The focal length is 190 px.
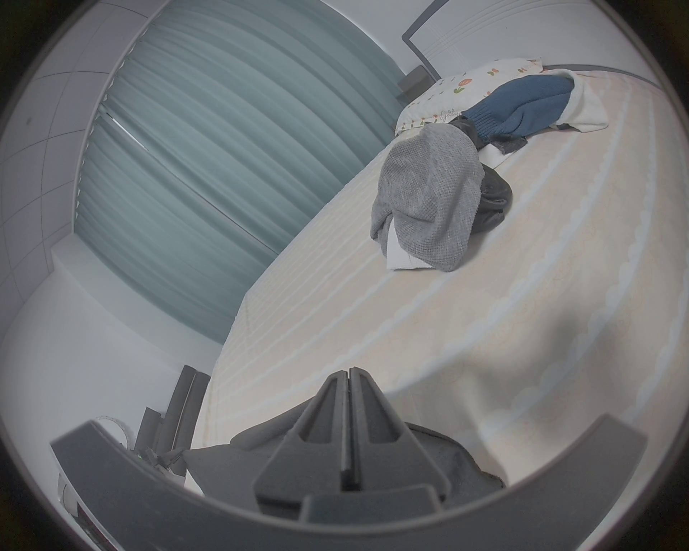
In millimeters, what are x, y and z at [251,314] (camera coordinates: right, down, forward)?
(-449, 185, 825)

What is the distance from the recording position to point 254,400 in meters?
0.35

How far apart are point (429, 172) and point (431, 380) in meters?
0.22

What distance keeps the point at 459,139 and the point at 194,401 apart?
2.61 m

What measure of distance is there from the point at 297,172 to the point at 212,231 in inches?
33.93

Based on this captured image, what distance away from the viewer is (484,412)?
0.340ft

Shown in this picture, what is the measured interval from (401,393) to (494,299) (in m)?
0.13

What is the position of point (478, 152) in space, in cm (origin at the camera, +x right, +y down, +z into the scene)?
(23.0, -21.3, 23.9)

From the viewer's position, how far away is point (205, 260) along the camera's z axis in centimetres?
145.5

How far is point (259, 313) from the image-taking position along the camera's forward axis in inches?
28.28

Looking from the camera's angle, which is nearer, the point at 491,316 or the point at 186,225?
the point at 491,316

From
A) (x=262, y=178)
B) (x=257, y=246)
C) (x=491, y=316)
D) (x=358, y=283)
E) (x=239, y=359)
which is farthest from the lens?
(x=257, y=246)

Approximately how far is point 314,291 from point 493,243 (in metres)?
0.38

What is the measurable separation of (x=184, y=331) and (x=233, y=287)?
102.4 cm

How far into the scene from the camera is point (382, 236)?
1.080 ft

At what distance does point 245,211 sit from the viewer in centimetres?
129.0

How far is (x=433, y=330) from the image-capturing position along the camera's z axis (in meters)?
0.18

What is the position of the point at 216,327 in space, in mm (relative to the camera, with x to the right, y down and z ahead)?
(-1549, 619, 1935)

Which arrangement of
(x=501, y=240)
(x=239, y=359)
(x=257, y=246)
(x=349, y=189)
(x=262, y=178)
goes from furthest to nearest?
(x=257, y=246), (x=262, y=178), (x=349, y=189), (x=239, y=359), (x=501, y=240)

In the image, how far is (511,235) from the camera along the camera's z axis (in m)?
0.17

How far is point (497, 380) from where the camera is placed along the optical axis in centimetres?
11.1

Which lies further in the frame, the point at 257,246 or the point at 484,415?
the point at 257,246
